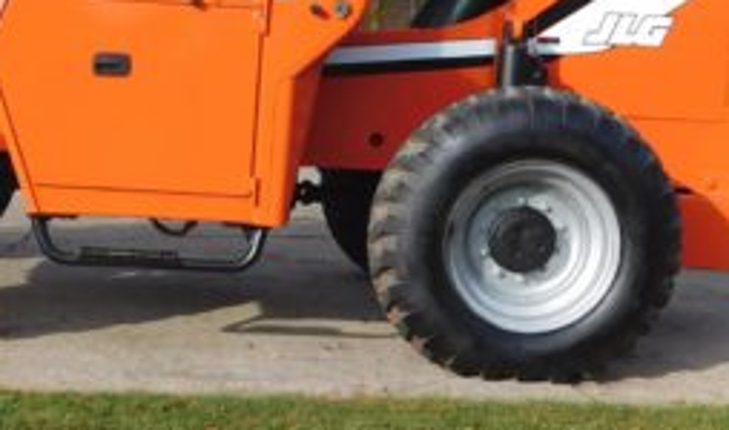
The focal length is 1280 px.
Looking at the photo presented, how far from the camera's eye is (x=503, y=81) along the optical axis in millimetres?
6034

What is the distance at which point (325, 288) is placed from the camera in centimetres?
754

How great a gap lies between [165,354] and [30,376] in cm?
73

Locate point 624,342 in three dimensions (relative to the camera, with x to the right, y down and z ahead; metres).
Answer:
(1.12, 0.56, 5.79)

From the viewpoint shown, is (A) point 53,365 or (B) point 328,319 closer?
(A) point 53,365

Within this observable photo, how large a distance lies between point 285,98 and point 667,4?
184cm

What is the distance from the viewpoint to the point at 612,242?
5796 mm

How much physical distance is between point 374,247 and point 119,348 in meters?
1.29

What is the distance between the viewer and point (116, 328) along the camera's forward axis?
6.26 metres

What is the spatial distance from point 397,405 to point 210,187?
1311mm

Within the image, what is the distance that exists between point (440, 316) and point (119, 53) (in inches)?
71.1

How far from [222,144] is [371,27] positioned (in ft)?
4.33

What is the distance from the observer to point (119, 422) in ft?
15.1

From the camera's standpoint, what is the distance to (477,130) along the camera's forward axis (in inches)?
220

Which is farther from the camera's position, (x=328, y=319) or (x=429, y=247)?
(x=328, y=319)

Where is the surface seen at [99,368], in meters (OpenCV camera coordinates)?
(-1.16, 0.67, 5.51)

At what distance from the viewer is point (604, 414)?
529 cm

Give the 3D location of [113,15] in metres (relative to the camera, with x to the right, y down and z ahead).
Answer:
(-1.09, -0.87, 5.50)

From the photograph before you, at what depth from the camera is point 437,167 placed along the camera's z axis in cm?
558

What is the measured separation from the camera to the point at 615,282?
575 cm

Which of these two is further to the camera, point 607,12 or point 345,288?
point 345,288
